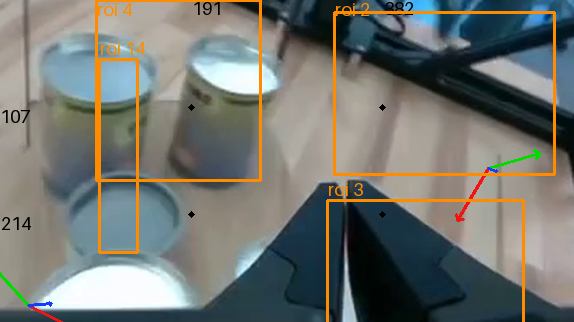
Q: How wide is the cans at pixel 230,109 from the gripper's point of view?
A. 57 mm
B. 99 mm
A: A
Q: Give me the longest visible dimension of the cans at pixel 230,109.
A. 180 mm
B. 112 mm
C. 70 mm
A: B
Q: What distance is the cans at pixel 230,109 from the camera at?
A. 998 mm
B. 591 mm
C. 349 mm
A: C
